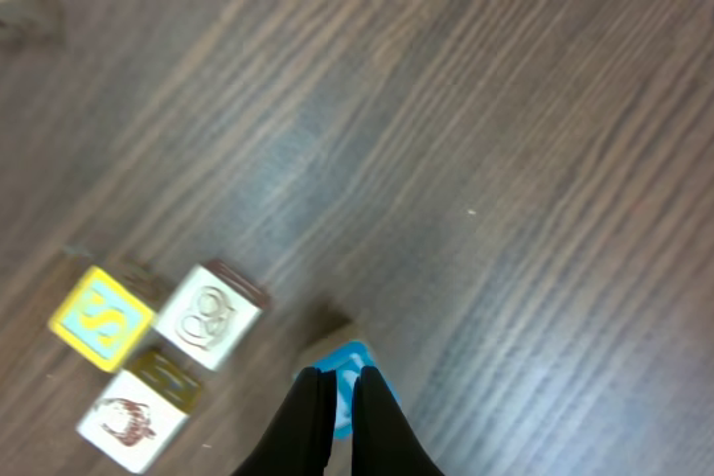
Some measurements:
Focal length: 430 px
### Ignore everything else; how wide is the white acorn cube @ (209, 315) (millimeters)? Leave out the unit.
30

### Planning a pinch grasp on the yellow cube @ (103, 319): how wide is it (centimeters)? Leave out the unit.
3.0

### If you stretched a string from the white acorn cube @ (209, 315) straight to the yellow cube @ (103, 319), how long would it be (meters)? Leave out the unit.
0.040

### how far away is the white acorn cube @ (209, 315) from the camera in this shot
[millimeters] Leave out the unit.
161

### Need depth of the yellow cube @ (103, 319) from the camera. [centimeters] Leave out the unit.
16.0

